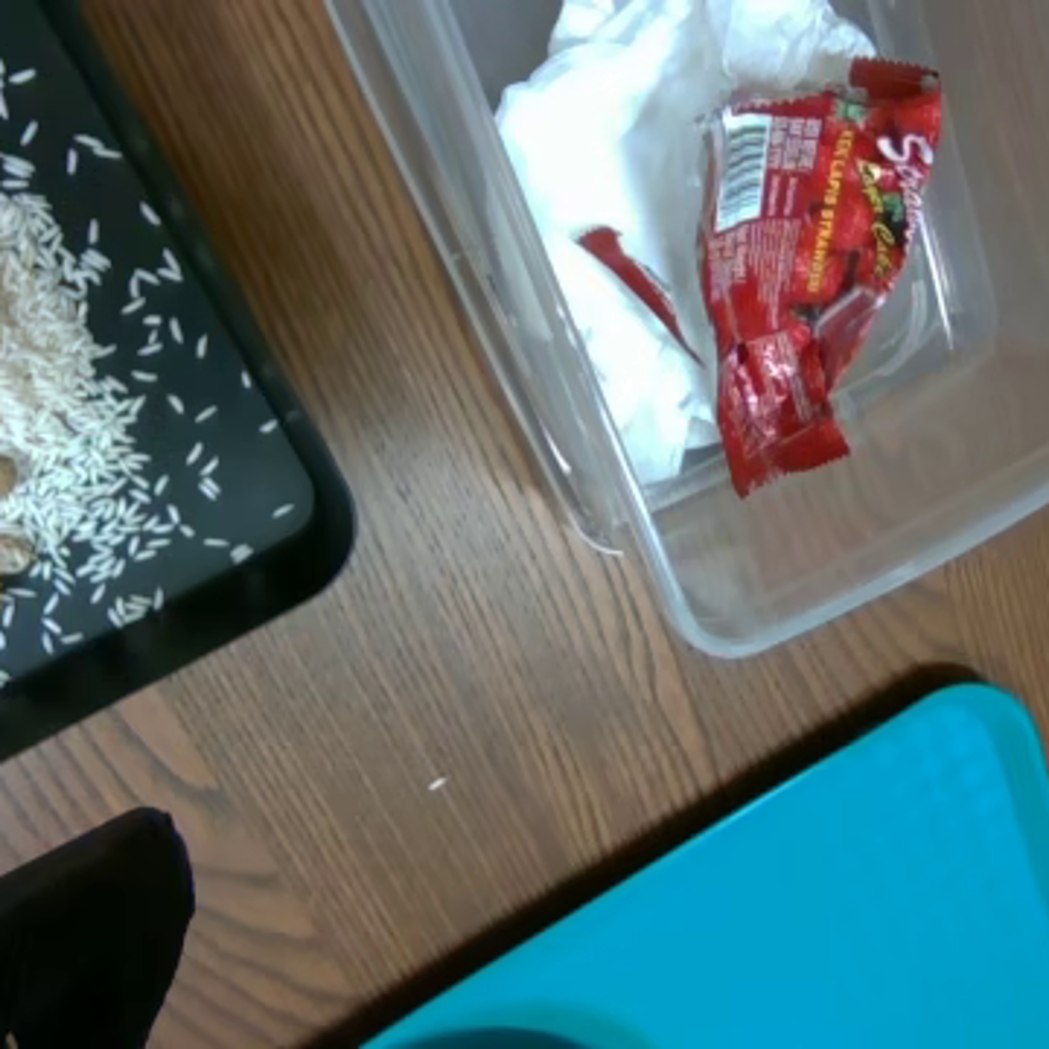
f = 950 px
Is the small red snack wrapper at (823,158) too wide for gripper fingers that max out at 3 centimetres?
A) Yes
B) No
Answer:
A
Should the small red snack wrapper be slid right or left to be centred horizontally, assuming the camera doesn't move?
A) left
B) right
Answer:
A
